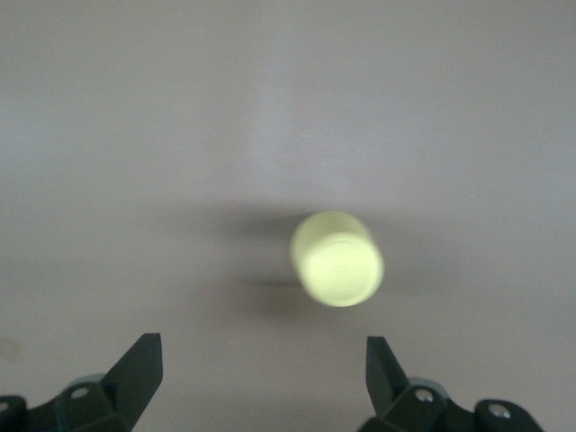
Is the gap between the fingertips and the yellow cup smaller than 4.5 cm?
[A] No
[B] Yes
[A] No
